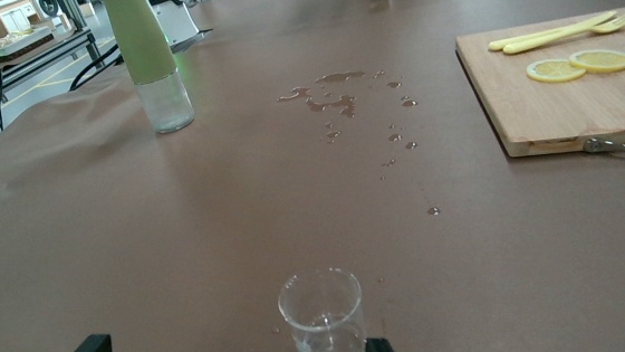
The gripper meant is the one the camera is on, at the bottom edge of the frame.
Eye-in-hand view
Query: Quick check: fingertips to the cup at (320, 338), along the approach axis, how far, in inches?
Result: 3.1 inches
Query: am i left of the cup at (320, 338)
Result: yes
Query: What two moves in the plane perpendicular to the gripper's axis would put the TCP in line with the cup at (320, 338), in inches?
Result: right: 1.6 inches; down: 1.4 inches
